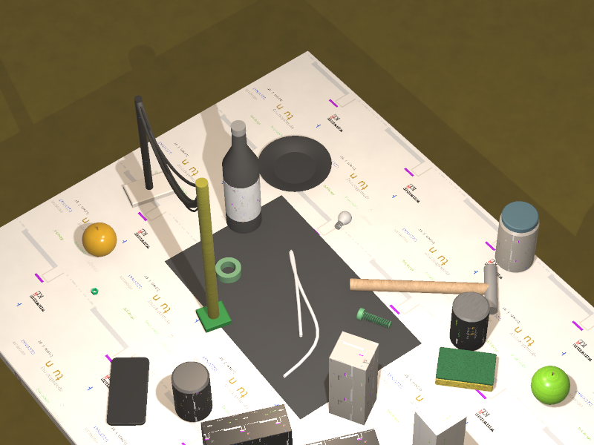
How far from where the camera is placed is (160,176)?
3692 millimetres

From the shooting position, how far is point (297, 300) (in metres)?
3.49

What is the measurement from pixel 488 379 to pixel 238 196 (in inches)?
25.16

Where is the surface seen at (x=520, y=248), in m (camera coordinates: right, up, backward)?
(0.455, -0.054, -3.463)

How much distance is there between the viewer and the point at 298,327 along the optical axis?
11.316 ft

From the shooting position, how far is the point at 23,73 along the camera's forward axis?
17.078 ft

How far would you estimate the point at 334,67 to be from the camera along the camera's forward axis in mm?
5202

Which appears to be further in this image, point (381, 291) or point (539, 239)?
point (539, 239)

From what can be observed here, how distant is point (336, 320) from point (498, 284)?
34.7 cm

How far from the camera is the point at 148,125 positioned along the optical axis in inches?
135.73

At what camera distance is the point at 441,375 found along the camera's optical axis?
131.57 inches

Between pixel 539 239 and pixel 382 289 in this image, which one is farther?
pixel 539 239

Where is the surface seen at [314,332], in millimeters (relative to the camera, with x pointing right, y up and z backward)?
(35, -224, -3446)

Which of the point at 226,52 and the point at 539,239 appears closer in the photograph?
the point at 539,239

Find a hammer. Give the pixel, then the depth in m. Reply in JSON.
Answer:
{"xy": [436, 286], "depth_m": 3.484}

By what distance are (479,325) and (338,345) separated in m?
0.32

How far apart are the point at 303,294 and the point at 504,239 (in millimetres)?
427

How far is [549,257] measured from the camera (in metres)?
4.73

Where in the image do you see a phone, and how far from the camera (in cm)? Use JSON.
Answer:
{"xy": [128, 391], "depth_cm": 335.3}
